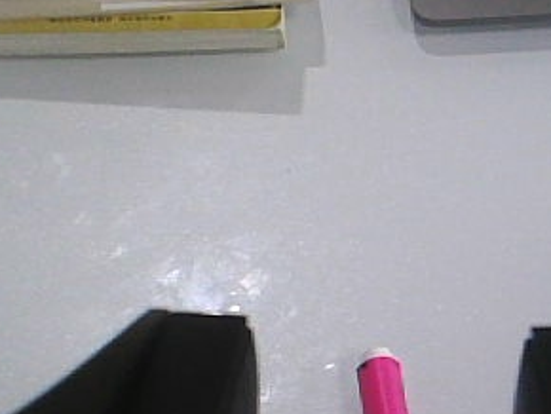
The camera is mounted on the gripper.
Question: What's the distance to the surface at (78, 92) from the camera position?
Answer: 42.5 cm

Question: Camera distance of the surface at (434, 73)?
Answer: 42.1 cm

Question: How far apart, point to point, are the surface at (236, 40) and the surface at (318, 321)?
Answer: 14.4 cm

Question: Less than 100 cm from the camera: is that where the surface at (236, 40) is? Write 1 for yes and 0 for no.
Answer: 1

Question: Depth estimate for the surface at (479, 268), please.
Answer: 36.0 cm

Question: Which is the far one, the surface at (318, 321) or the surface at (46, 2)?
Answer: the surface at (46, 2)

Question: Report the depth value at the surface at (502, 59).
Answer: 42.3 cm

